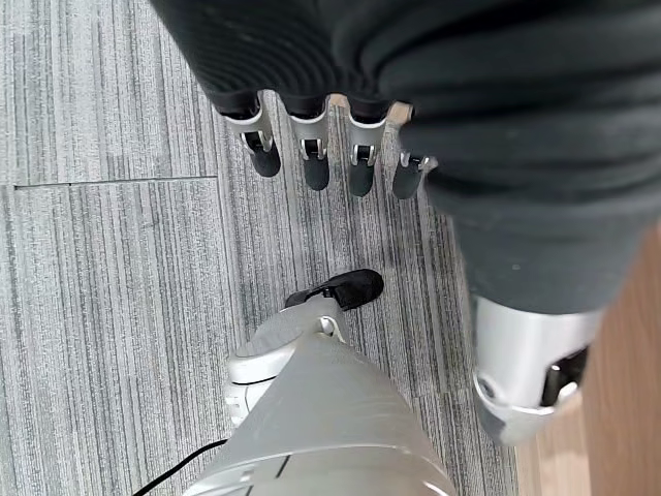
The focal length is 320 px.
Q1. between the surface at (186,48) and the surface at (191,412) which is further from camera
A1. the surface at (191,412)

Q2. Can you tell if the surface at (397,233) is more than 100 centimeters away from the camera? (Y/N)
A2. N

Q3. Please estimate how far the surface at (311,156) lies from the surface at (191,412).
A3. 53.2 centimeters

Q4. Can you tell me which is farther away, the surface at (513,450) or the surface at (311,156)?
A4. the surface at (513,450)

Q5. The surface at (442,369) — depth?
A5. 62.0 centimeters

